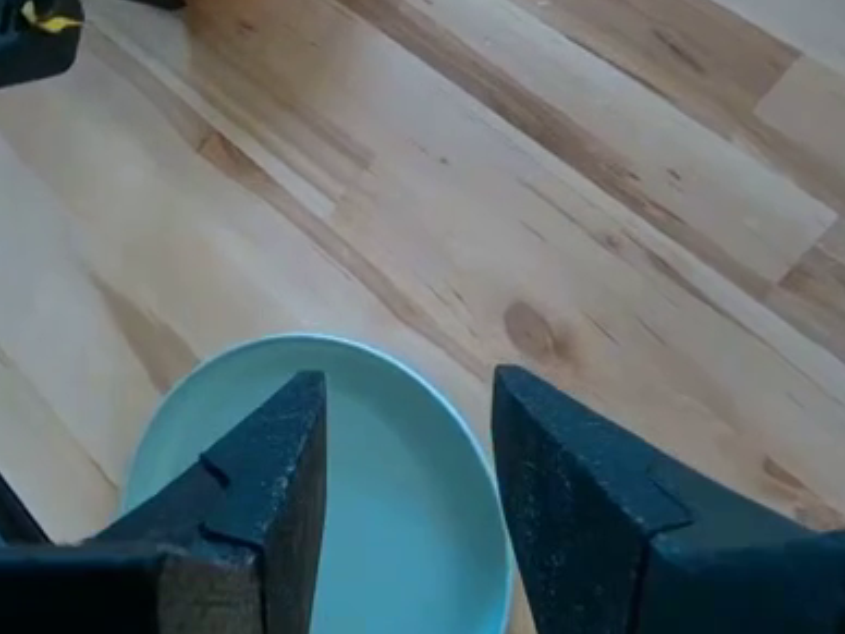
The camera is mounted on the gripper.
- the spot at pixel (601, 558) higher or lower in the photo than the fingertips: lower
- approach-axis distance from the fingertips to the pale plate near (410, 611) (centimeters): 14
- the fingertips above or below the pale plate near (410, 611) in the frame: above
